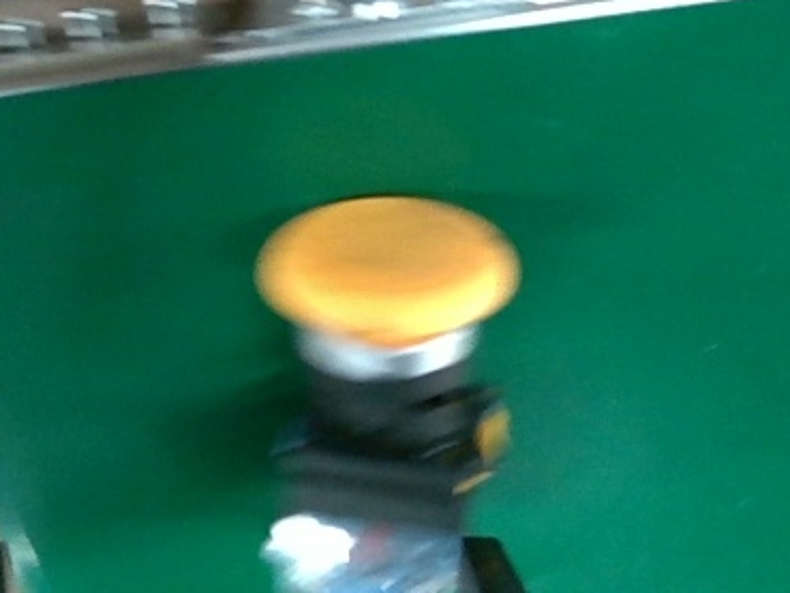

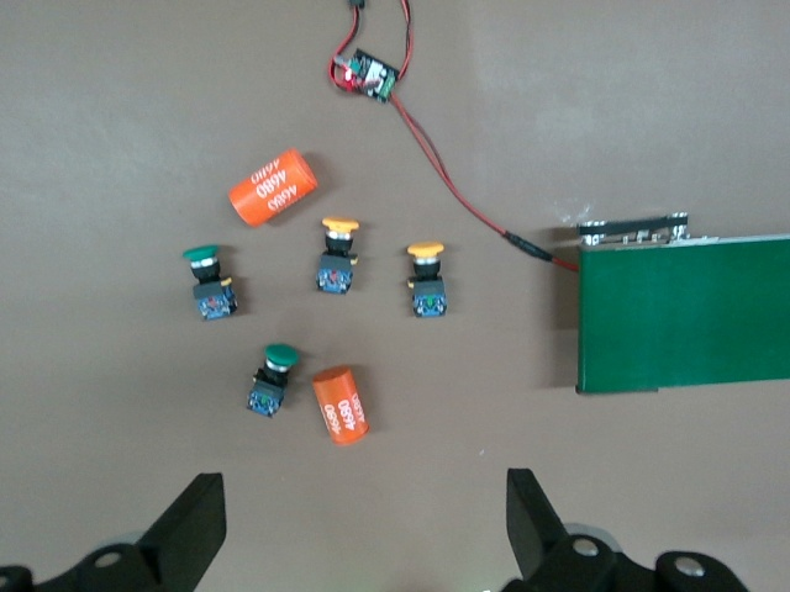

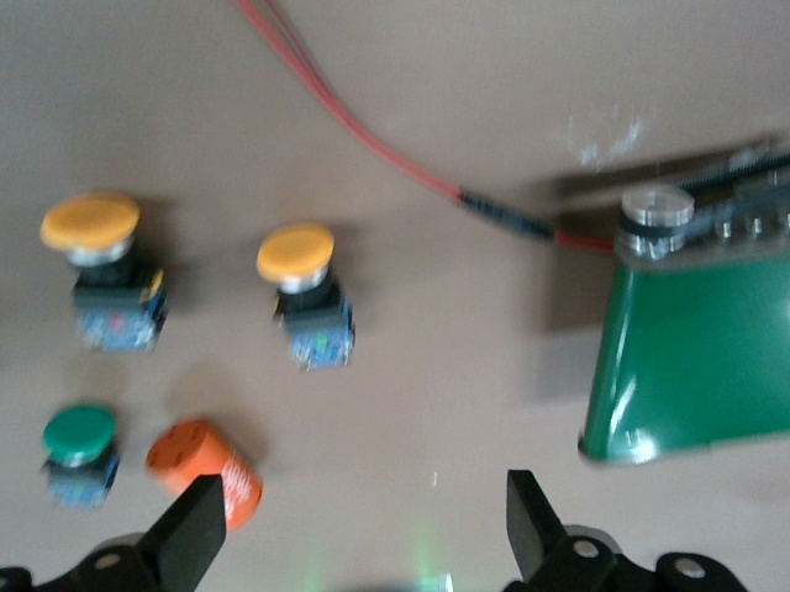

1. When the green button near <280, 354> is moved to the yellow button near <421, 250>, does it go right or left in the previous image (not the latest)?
right
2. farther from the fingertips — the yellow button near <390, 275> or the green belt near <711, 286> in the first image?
green belt
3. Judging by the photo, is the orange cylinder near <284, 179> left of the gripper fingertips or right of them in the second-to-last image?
left
